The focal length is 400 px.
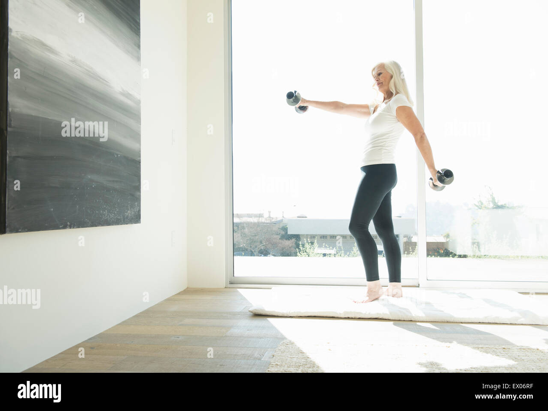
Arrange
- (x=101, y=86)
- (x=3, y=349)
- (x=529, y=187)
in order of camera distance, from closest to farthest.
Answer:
1. (x=3, y=349)
2. (x=101, y=86)
3. (x=529, y=187)

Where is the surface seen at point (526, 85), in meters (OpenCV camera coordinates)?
(1.81, -0.86, 2.87)

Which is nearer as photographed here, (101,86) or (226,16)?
(101,86)

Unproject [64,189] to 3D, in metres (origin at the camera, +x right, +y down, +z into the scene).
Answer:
(-0.83, -0.06, 1.59)

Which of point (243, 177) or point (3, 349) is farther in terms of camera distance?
point (243, 177)

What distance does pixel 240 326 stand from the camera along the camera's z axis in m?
1.99

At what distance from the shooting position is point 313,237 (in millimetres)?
3067

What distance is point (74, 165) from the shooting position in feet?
5.44

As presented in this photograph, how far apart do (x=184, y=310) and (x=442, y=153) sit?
2131 mm

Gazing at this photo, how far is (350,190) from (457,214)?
792mm

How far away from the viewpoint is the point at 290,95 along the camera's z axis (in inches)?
97.5

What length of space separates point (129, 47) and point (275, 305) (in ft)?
5.39

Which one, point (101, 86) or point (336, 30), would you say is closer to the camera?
point (101, 86)

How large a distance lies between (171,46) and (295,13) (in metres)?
1.01

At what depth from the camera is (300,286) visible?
2935 mm

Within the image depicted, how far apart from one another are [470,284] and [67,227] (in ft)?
8.56

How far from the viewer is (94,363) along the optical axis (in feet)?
4.84

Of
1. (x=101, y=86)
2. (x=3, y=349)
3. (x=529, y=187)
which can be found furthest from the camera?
(x=529, y=187)

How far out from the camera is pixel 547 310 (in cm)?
215

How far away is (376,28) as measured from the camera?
10.0ft

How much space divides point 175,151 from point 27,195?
154 centimetres

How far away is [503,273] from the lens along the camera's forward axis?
9.40ft

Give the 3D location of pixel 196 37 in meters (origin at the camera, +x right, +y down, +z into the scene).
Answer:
(-0.61, -1.32, 3.15)
